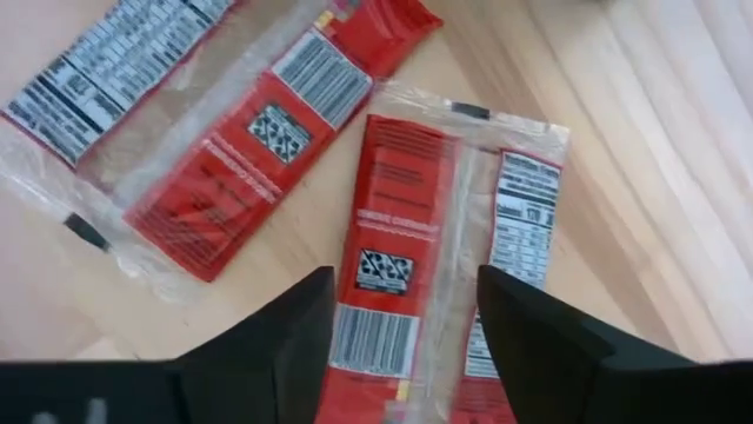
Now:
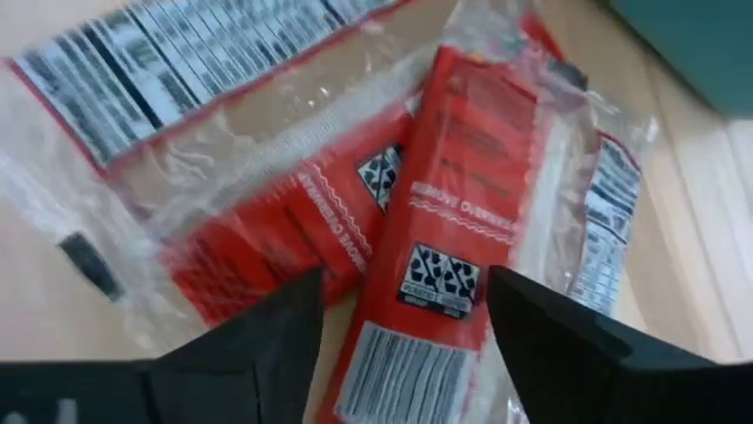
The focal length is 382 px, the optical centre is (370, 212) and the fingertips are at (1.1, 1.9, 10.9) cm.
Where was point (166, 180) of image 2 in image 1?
[114, 166]
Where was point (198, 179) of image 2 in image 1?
[135, 161]
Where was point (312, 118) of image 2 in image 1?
[204, 99]
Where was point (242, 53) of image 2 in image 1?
[145, 65]
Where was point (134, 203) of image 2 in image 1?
[99, 185]
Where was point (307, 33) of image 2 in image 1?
[187, 37]
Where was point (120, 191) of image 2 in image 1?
[89, 179]
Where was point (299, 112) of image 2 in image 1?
[194, 97]
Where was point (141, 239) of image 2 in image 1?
[112, 208]
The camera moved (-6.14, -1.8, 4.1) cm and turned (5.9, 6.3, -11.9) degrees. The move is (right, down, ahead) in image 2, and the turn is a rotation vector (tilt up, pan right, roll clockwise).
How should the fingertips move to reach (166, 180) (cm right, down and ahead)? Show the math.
Match in image 1: (114, 166)
Lens distortion: small
Without the rotation = (114, 166) rotated by (-5.9, -6.3, 11.9) degrees = (65, 143)
Disparity in x = 65 − 166 = -101 px
Pixels from centre = 65 − 370 = -305 px
Depth = (focal length × move right − pixels from centre × move ahead) / disparity = (382 × (-6.14) − (-305) × 4.1) / (-101) = (-2345.48 − (-1250.5)) / (-101) = -1094.98 / (-101) = 10.8 cm
Right of the camera = (x − centre x) × depth / focal length = (166 − 370) × 10.8 / 382 = -5.8 cm
Down from the camera = (y − centre y) × depth / focal length = (180 − 212) × 10.8 / 382 = -0.9 cm
From the fingertips = (right, down, depth) − fingertips = (-5.8, -0.9, 10.8) − (1.1, 1.9, 10.9) = (-6.9, -2.8, -0.1) cm
Between the fingers? no
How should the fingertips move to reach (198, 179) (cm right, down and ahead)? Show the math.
Match in image 1: (135, 161)
Lens distortion: small
Without the rotation = (135, 161) rotated by (-5.9, -6.3, 11.9) degrees = (90, 143)
Disparity in x = 90 − 198 = -108 px
Pixels from centre = 90 − 370 = -280 px
Depth = (focal length × move right − pixels from centre × move ahead) / disparity = (382 × (-6.14) − (-280) × 4.1) / (-108) = (-2345.48 − (-1148)) / (-108) = -1197.48 / (-108) = 11.1 cm
Right of the camera = (x − centre x) × depth / focal length = (198 − 370) × 11.1 / 382 = -5.0 cm
Down from the camera = (y − centre y) × depth / focal length = (179 − 212) × 11.1 / 382 = -1.0 cm
From the fingertips = (right, down, depth) − fingertips = (-5.0, -1.0, 11.1) − (1.1, 1.9, 10.9) = (-6.1, -2.9, 0.2) cm
Between the fingers? no
